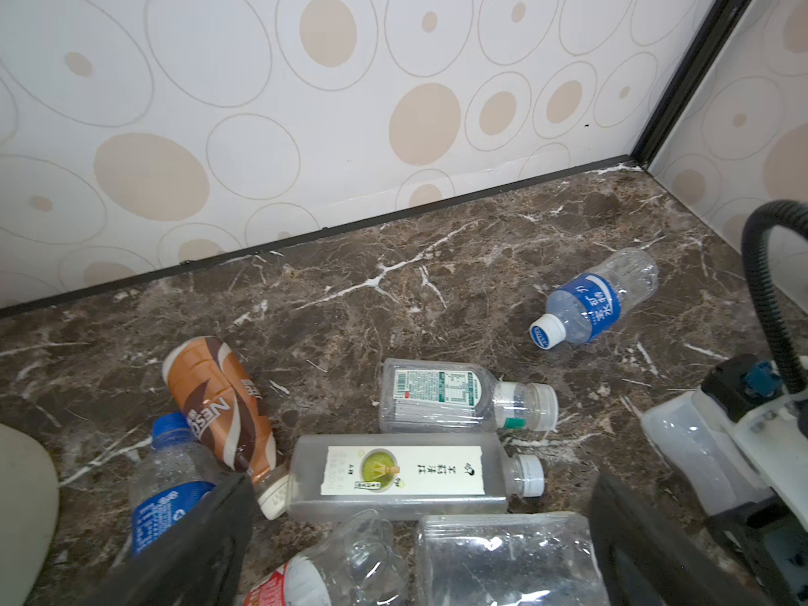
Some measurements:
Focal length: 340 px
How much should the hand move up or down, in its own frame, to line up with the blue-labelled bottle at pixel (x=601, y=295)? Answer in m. down: 0.064
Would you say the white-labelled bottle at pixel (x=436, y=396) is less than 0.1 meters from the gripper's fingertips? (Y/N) N
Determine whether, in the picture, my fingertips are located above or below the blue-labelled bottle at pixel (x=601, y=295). below
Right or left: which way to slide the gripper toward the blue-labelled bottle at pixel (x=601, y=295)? right
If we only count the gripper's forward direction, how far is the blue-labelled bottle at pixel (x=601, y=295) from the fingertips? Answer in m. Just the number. 0.255
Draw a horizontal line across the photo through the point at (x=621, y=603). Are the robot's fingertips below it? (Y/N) N
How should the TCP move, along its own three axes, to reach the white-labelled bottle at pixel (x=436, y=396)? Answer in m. right: 0.016, down: 0.112 and forward: 0.167
